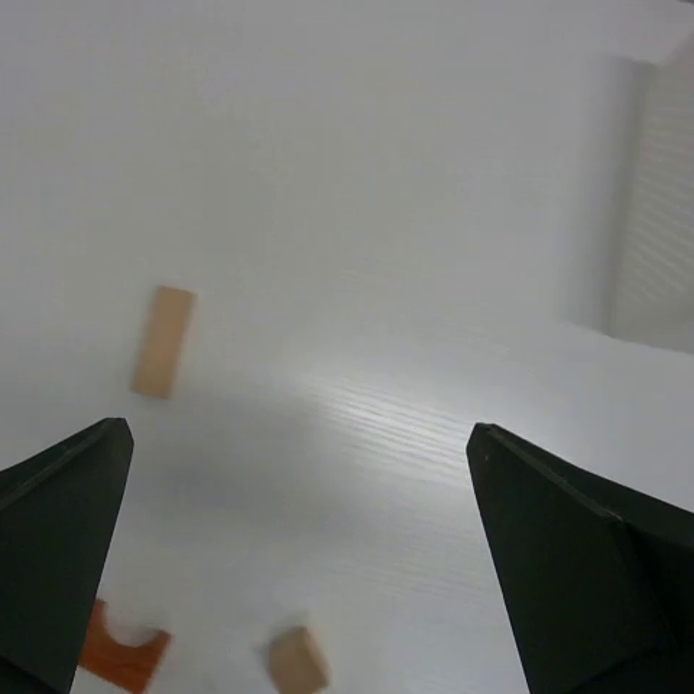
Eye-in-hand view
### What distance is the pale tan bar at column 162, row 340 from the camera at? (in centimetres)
Somewhere near 39.5 cm.

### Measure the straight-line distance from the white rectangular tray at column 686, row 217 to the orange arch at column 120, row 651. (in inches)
That's roughly 18.3 in.

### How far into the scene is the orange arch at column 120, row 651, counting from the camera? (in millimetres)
Maybe 364 mm.

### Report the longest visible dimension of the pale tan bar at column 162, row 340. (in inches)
3.1 in or so.

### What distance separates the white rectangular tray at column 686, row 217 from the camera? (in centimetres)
37.0 cm.

